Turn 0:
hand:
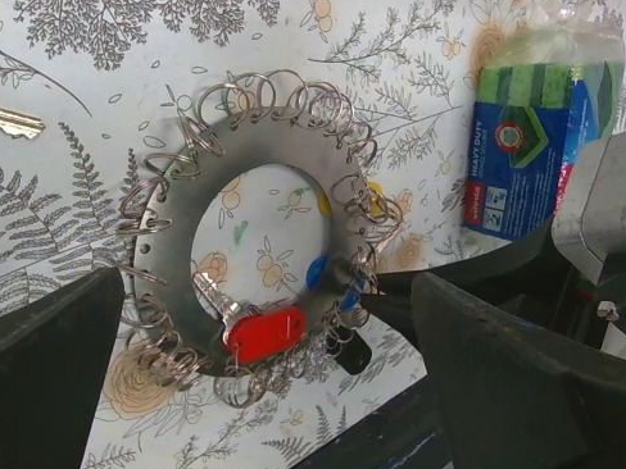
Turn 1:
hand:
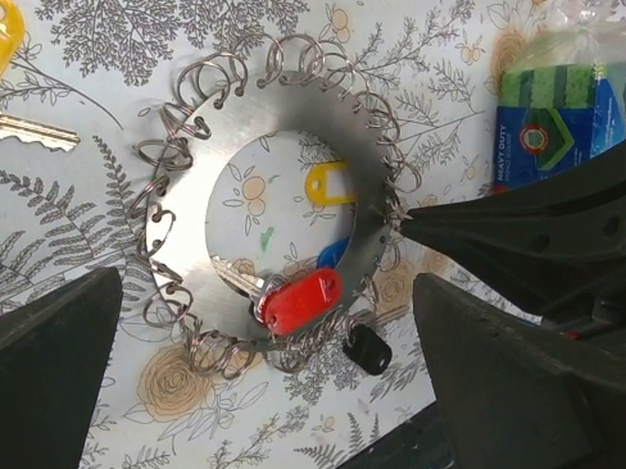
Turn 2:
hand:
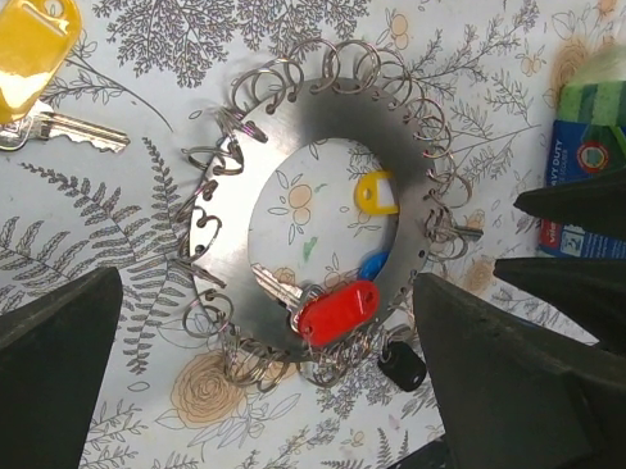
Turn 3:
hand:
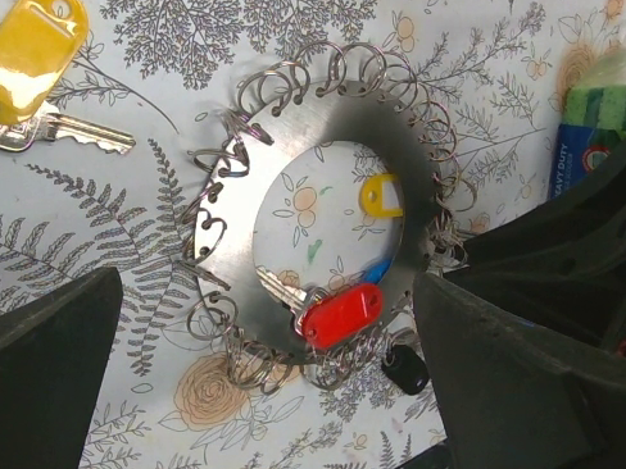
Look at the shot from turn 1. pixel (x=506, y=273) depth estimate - 0.249 m
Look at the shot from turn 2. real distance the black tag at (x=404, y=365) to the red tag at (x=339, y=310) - 0.078 m
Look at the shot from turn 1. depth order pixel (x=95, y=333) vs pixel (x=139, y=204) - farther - Pixel (x=139, y=204)
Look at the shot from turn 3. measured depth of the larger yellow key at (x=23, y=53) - 0.149 m
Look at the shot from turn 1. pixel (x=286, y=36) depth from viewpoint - 0.232 m
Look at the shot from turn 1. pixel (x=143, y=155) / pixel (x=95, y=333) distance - 0.095 m
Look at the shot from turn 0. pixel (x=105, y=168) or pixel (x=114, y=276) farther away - Pixel (x=105, y=168)
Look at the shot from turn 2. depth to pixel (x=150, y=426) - 0.220 m
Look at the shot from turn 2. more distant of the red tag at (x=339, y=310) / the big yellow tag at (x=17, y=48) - The red tag
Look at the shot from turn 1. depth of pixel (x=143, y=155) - 0.201 m
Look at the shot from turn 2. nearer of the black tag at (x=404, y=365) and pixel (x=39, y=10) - Pixel (x=39, y=10)
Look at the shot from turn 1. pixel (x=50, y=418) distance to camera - 0.100 m
